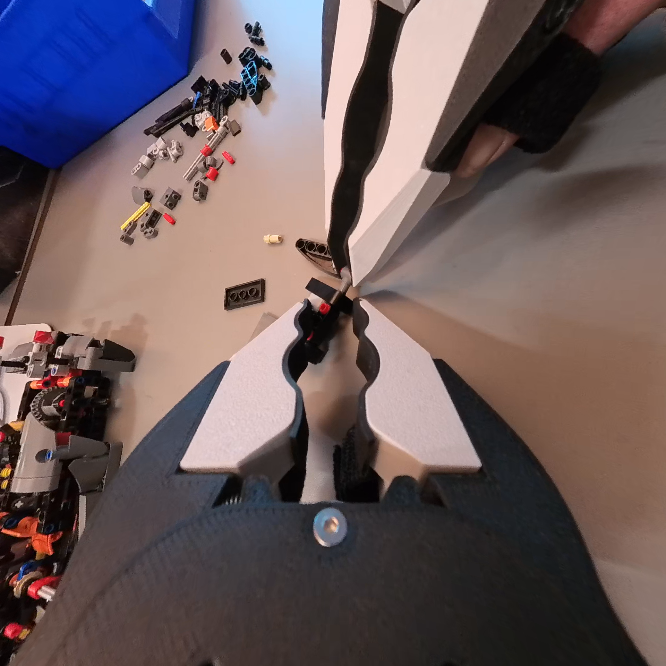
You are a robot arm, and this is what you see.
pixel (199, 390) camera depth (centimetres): 8
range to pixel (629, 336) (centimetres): 10
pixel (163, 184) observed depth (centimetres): 27
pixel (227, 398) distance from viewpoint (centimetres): 8
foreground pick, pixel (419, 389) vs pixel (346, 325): pixel (419, 389)
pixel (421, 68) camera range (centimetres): 8
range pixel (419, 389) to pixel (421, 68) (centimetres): 9
